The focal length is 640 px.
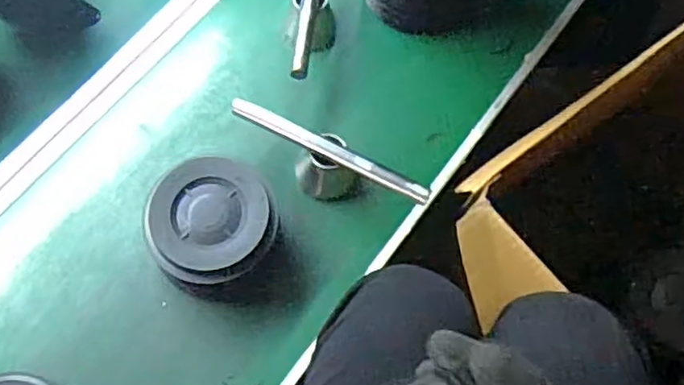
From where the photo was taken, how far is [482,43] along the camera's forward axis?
740mm

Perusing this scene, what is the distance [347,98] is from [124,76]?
25.1 cm

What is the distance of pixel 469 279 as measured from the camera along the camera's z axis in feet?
2.327

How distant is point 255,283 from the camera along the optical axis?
0.615 meters

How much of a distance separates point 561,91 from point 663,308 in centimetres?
28.4

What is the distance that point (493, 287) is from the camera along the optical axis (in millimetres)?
687

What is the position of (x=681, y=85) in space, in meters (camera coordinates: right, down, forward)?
(0.425, -0.139, 0.880)

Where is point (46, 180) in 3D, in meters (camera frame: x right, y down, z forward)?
(-0.312, -0.012, 0.645)

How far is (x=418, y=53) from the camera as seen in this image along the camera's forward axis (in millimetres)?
742

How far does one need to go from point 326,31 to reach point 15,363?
1.520 ft

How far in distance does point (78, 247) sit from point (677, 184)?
2.387 ft

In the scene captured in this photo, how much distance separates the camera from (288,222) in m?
0.645

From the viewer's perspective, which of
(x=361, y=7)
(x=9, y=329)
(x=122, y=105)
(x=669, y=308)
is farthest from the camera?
(x=669, y=308)

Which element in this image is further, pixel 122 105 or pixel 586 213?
pixel 586 213

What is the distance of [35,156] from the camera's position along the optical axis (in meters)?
0.644

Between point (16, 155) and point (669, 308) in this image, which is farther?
point (669, 308)

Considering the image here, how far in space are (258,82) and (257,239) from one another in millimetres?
204

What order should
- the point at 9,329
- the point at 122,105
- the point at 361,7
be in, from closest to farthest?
1. the point at 9,329
2. the point at 122,105
3. the point at 361,7

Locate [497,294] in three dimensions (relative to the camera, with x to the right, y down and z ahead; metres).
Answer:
(0.151, 0.100, 0.686)

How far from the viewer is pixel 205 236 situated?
579 millimetres

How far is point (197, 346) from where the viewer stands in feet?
1.961

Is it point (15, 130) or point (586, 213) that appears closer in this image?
point (15, 130)

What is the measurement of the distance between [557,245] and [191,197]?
483 millimetres
